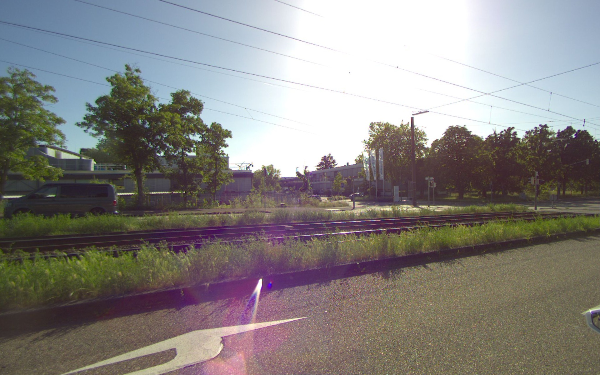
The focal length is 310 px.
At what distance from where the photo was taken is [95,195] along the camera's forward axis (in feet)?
53.7

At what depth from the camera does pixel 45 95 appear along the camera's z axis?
24176mm

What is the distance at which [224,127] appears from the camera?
28704 mm

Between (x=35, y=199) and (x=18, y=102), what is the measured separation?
38.9 ft

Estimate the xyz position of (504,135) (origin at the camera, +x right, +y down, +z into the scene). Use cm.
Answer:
(3271, -836, 4965)

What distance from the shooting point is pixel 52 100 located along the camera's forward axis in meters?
24.3

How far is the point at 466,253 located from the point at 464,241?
0.58m

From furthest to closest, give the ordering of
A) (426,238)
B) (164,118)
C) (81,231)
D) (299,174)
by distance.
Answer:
1. (299,174)
2. (164,118)
3. (81,231)
4. (426,238)

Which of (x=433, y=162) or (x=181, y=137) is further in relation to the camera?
(x=433, y=162)

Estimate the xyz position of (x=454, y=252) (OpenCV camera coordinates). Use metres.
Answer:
(3.47, 1.38, 6.99)

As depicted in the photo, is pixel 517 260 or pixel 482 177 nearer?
pixel 517 260

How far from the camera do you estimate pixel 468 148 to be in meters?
51.4

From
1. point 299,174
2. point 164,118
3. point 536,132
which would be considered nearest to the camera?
point 164,118

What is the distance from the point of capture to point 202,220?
40.2 feet

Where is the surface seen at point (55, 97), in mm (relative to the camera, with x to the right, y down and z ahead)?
(-19445, -6945, 24217)

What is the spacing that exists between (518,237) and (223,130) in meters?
23.4

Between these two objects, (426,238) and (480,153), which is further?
(480,153)

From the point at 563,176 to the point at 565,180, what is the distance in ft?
8.88

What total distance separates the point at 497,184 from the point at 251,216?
206ft

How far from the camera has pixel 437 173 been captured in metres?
53.5

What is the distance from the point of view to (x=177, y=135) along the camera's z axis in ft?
73.1

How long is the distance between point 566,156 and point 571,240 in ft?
233

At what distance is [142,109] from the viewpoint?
23.0 metres
